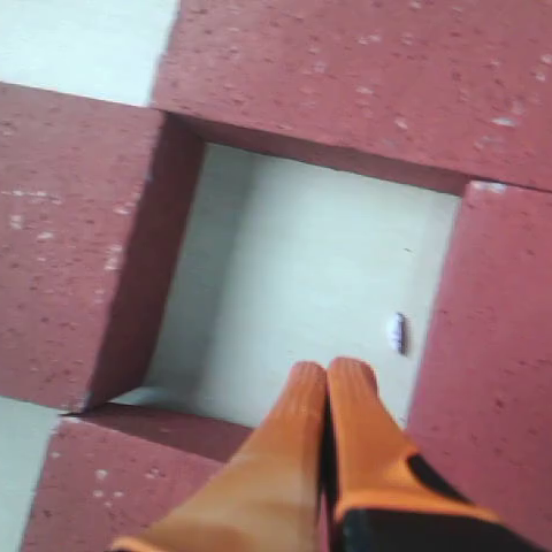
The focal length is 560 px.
**Determine how far the end effector tips are from the white crumb located at [399, 334].**
Close to 12.7 centimetres.

